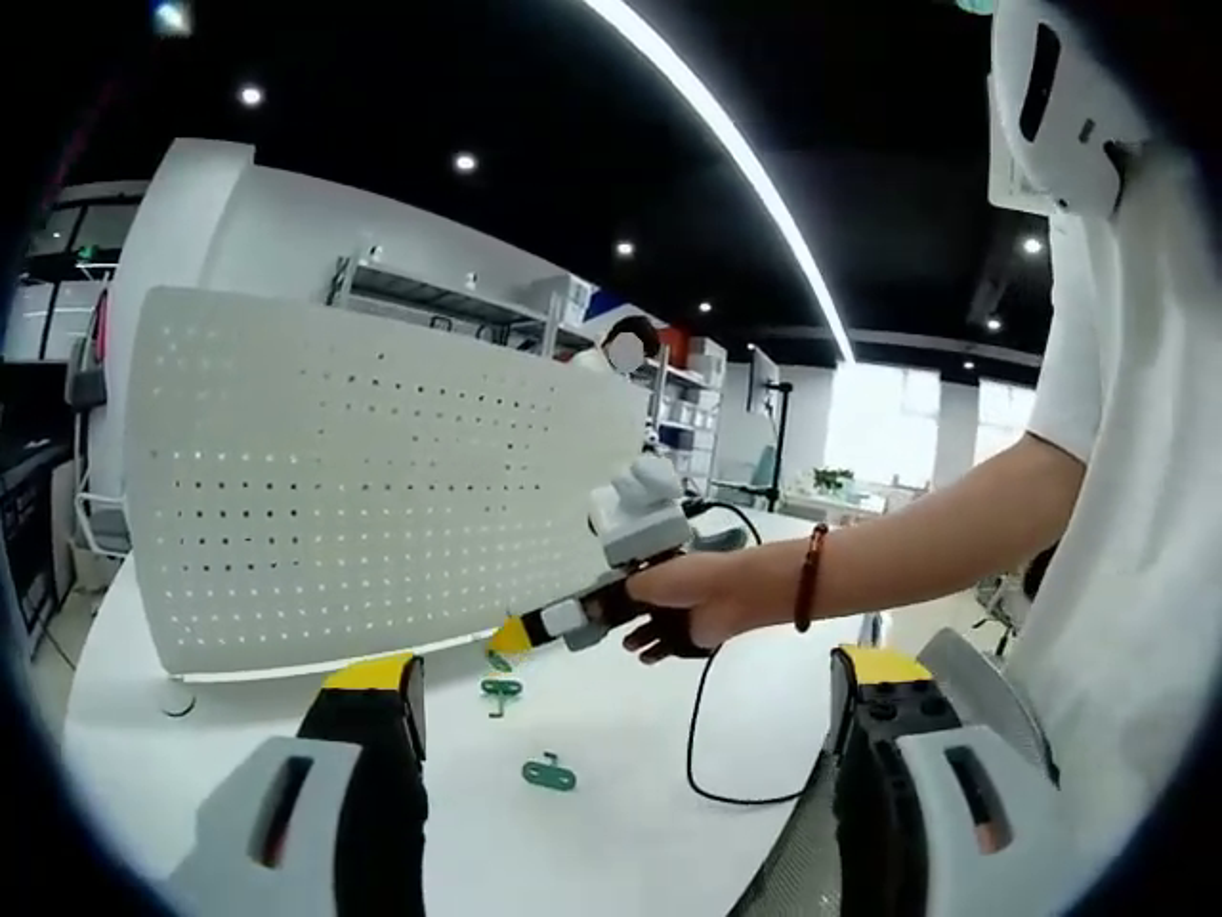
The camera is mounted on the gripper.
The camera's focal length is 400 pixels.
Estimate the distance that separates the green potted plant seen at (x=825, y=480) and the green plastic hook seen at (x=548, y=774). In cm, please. 409.7 centimetres.
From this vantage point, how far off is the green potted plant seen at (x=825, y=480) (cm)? 374.4 centimetres.
